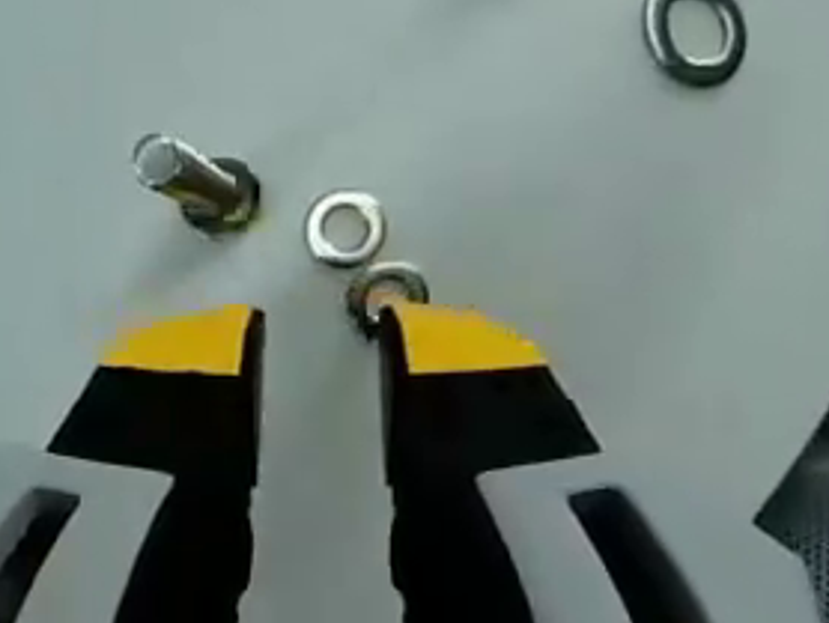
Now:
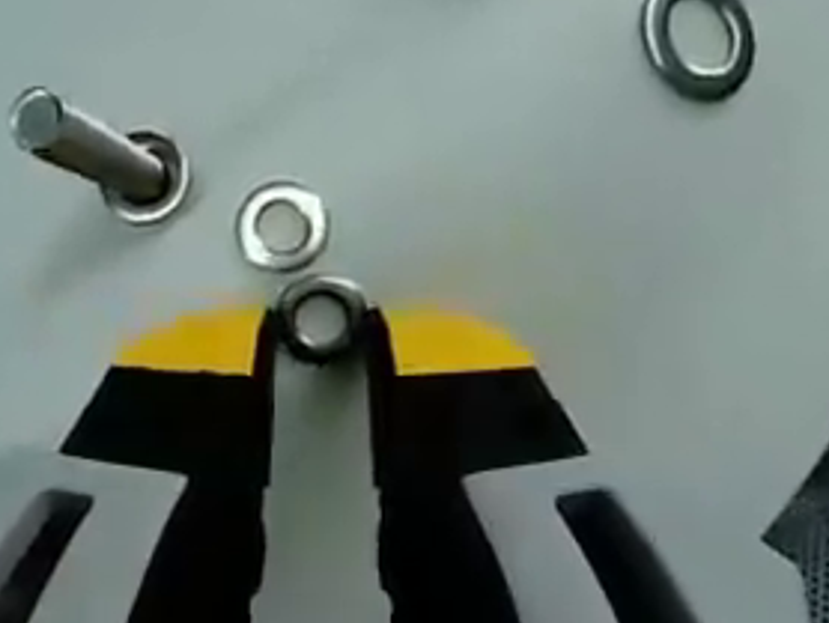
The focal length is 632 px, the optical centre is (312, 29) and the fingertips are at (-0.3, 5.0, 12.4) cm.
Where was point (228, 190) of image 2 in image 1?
[295, 199]
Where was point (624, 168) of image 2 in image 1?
[635, 155]
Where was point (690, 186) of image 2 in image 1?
[694, 166]
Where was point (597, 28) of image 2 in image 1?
[602, 31]
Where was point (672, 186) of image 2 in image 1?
[678, 168]
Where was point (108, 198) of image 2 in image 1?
[188, 215]
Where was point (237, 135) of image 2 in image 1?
[295, 150]
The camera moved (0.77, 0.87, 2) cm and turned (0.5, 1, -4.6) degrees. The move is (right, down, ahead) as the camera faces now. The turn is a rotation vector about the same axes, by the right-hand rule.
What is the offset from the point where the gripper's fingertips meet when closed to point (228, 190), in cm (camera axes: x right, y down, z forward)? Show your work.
In image 1: (295, 199)
Lens distortion: small
With the camera's turn undone = (295, 199) rotated by (-0.5, -1, 4.6) degrees = (270, 203)
Shift in x = 270 - 228 = 42 px
Pixels from centre = 270 - 312 = -42 px
Depth = (focal length * move right - pixels from centre * move ahead) / shift = (632 * 0.77 - (-42) * 2) / 42 = (486.64 - (-84)) / 42 = 570.64 / 42 = 13.6 cm
Right of the camera ~ -1.9 cm
Down from the camera ~ 3.6 cm
From the fingertips = (right, down, depth) - fingertips = (-1.9, 3.6, 13.6) - (-0.3, 5.0, 12.4) = (-1.6, -1.4, 1.2) cm
If I closed now, would that point be between the fingertips? maybe
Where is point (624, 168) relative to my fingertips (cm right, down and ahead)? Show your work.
In image 1: (635, 155)
Lens distortion: too large to triangulate
Depth by eye ~ 13.4 cm
Right of the camera ~ 7.4 cm
Down from the camera ~ 3.3 cm
From the fingertips = (right, down, depth) - fingertips = (7.4, 3.3, 13.4) - (-0.3, 5.0, 12.4) = (7.7, -1.7, 1.0) cm
If I closed now, would that point be between the fingertips? no
